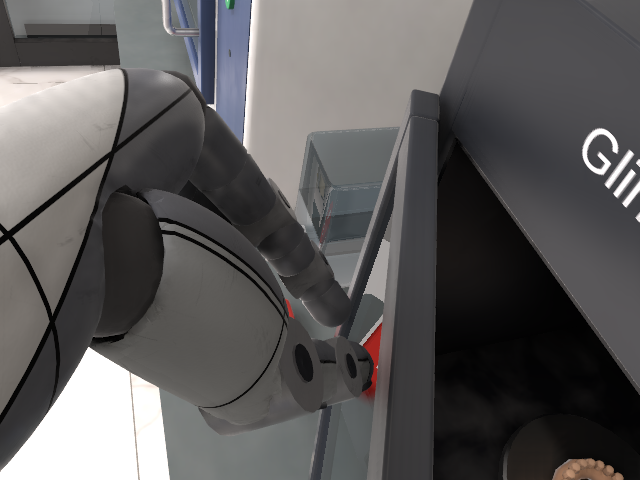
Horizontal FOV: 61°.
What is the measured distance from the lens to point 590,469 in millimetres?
395

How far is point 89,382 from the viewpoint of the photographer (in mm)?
1413

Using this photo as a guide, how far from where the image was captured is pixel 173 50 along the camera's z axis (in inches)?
36.13

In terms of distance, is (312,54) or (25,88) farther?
(25,88)

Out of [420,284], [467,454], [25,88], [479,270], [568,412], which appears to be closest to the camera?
[420,284]

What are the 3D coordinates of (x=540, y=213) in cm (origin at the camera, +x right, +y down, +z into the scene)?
(9.2, -1.1, 22.5)

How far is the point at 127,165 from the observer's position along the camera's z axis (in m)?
0.090

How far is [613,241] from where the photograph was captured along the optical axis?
0.191 m

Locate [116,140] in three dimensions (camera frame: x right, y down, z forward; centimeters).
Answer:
(-3.4, -1.7, 9.1)

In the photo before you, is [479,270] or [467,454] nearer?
[479,270]

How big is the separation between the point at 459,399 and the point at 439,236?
179 mm

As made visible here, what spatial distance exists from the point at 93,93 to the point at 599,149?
0.556ft

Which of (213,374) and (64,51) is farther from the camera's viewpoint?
(64,51)

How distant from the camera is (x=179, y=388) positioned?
0.325 ft

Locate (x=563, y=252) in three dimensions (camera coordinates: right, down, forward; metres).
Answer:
(0.097, 0.005, 0.215)

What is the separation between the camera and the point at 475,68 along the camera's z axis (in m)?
0.254

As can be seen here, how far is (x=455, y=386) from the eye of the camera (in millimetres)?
457

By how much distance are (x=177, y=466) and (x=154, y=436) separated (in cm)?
97.1

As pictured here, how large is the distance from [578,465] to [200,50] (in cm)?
56.3

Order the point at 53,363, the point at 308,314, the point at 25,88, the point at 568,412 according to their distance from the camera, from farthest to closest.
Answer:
the point at 25,88
the point at 308,314
the point at 568,412
the point at 53,363

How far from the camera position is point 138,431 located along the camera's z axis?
1.347m

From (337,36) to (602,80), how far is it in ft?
1.097

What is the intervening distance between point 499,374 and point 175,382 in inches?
16.82
